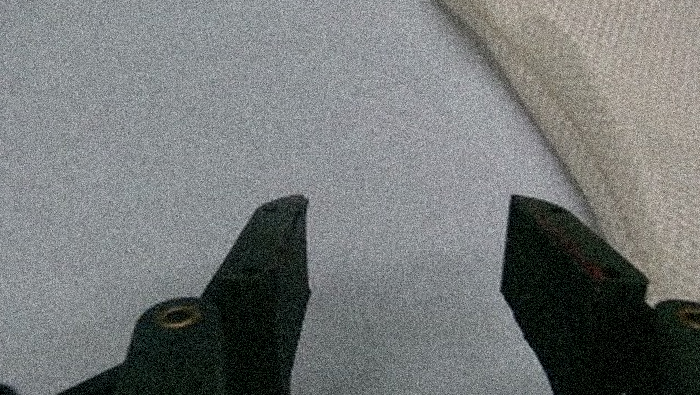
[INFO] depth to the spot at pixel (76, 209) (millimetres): 153
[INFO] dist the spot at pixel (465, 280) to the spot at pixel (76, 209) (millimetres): 124
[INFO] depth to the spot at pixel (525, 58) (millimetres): 206
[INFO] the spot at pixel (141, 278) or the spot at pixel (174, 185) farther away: spot at pixel (174, 185)
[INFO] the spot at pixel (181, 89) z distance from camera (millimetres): 192
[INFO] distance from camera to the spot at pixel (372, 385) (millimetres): 126
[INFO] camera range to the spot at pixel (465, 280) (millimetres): 148
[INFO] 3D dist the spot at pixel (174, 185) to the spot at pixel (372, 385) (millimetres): 91
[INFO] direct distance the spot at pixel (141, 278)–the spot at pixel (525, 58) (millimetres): 172
